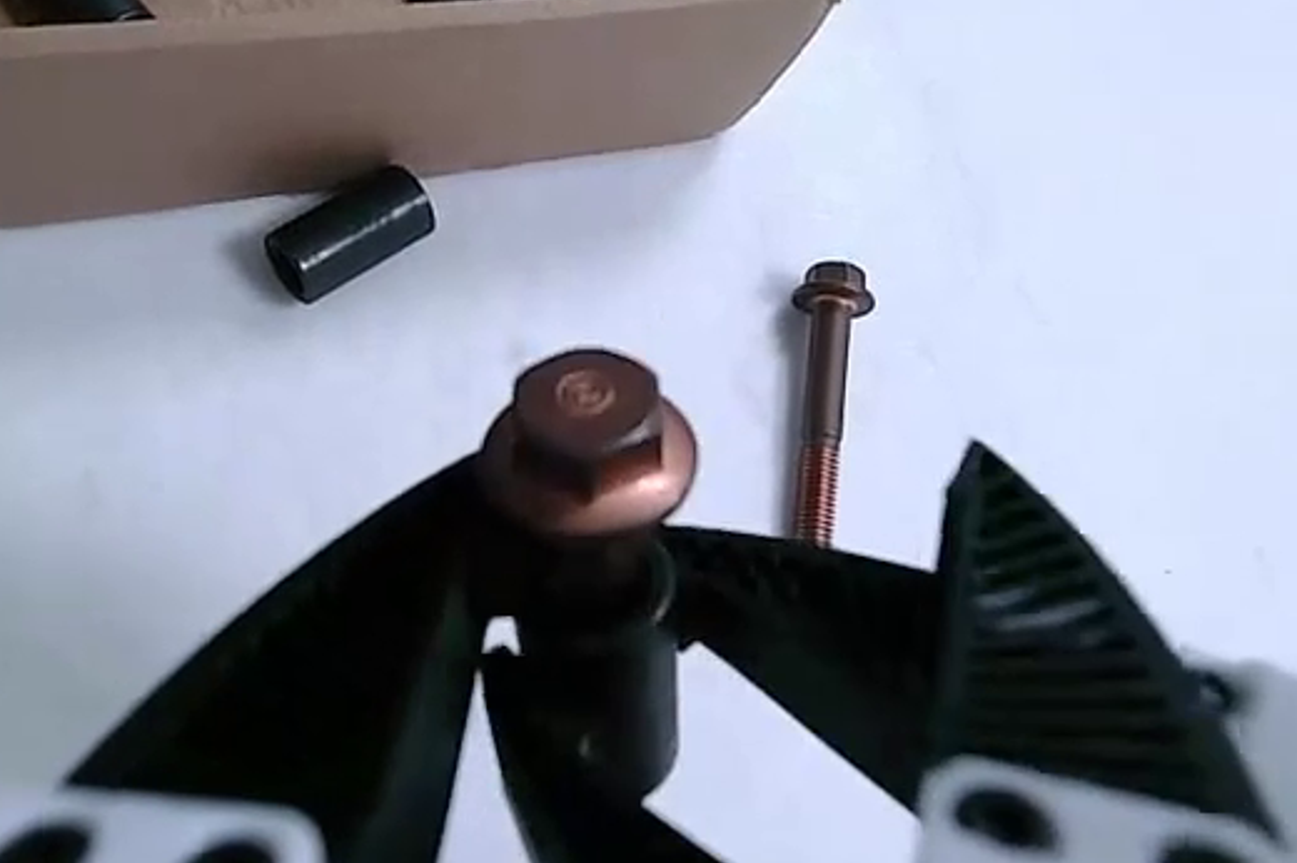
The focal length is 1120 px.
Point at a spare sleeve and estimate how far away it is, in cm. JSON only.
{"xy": [347, 235], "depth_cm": 24.4}
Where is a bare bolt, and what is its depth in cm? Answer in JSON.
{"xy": [826, 407], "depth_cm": 27.1}
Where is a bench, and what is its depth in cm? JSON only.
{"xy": [1101, 195], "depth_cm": 33.9}
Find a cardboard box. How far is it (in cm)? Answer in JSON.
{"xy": [377, 96], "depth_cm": 23.1}
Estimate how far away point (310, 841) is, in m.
0.07
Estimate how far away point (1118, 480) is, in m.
0.30
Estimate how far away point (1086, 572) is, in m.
0.10
